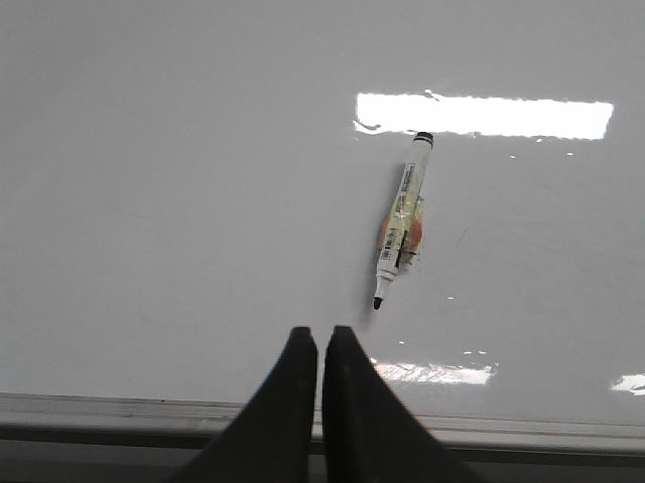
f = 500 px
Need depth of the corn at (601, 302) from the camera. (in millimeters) no corn visible
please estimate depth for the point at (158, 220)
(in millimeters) 361 mm
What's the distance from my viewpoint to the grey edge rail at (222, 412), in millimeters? 320 mm
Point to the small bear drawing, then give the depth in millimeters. no small bear drawing in view
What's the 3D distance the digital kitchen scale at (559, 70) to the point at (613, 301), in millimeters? no digital kitchen scale in this image
